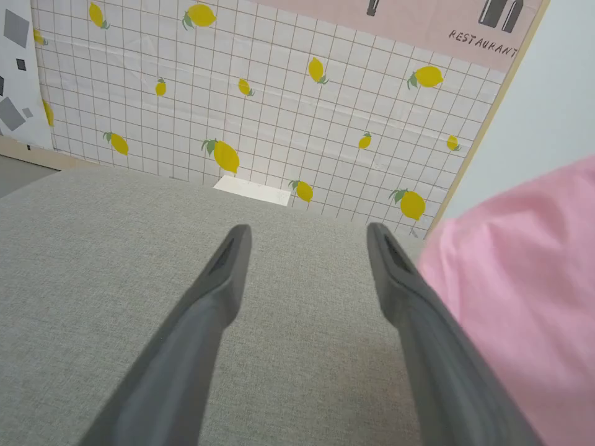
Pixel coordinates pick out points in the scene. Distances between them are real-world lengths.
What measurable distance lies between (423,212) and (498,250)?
878 millimetres

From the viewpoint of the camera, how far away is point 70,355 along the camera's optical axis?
20.0 cm

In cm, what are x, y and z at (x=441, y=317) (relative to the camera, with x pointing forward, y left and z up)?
(7.5, -3.5, -2.3)

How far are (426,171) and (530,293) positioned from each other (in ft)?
2.739

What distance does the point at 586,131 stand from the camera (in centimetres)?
93.2

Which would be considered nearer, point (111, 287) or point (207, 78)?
point (111, 287)

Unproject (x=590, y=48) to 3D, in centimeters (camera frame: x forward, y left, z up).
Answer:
(81.4, -84.2, 50.2)

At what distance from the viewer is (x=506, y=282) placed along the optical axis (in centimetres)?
12.6

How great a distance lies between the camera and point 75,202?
1.156 ft

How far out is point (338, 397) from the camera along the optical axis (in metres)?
0.216

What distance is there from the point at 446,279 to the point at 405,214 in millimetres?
871

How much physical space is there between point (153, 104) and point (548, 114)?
121.0 centimetres

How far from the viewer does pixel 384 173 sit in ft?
2.958

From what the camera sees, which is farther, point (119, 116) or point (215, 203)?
point (119, 116)

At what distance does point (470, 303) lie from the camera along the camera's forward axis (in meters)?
0.131

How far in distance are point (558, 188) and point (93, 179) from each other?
48.4cm

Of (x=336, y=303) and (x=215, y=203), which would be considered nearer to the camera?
(x=336, y=303)

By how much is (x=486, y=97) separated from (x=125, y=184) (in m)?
0.857

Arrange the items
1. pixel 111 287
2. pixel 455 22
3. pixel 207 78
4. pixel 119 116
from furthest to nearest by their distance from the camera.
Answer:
pixel 119 116, pixel 207 78, pixel 455 22, pixel 111 287

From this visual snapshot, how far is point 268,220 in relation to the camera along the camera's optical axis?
1.301 feet

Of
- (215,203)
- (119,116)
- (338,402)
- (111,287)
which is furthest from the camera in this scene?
(119,116)

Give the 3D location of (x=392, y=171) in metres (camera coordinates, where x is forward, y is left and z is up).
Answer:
(0.895, -0.277, 0.155)

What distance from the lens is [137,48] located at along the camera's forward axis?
0.784 meters
